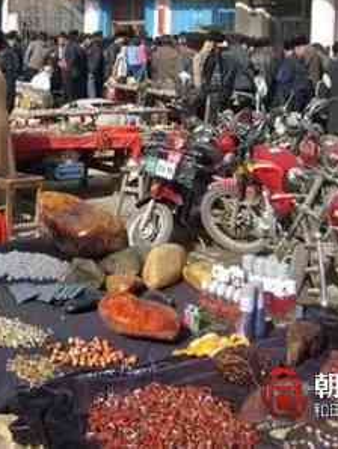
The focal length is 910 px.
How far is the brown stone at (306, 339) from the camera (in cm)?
368.0
